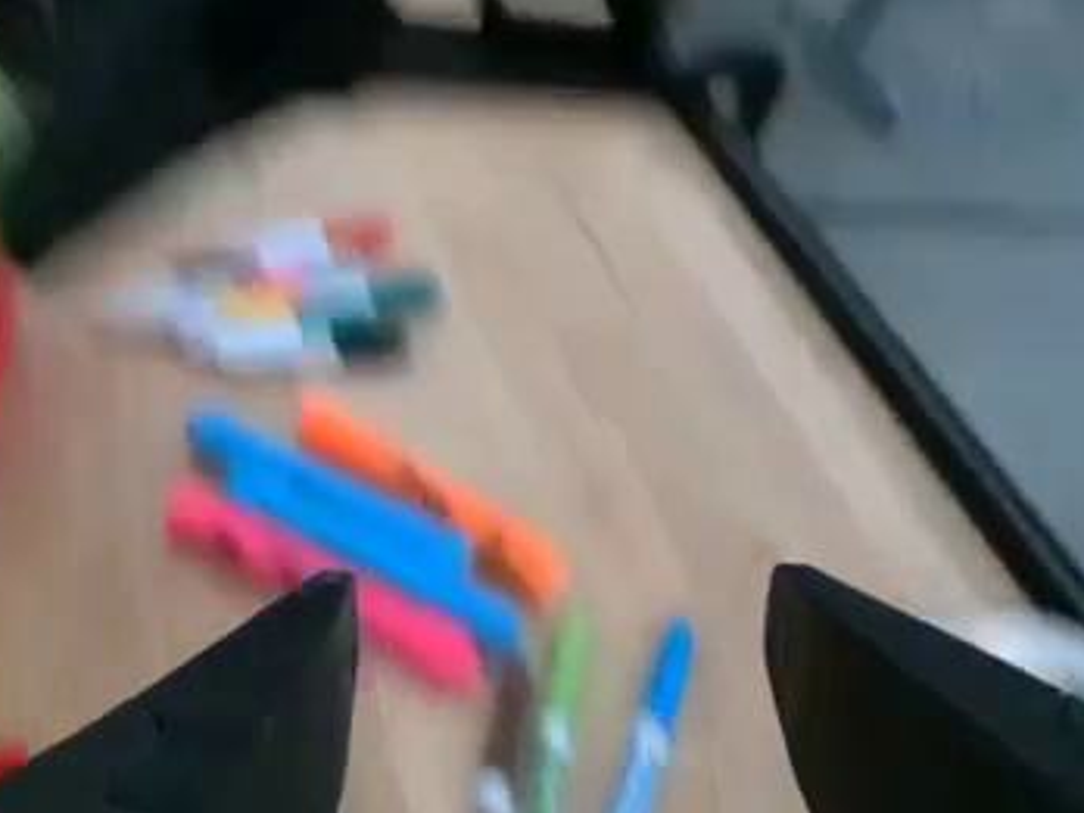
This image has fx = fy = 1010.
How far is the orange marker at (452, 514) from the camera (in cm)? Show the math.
True size ≈ 12.6 cm
Edges: (299, 412), (566, 590)
Size in pixels = √((566 - 299)² + (590 - 412)²) = 321 px
Depth = focal length × true size / size in pixels = 1010 × 12.6 / 321 = 39.6 cm
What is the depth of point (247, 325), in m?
0.430
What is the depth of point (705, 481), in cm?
44.9
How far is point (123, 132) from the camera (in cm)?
11.1
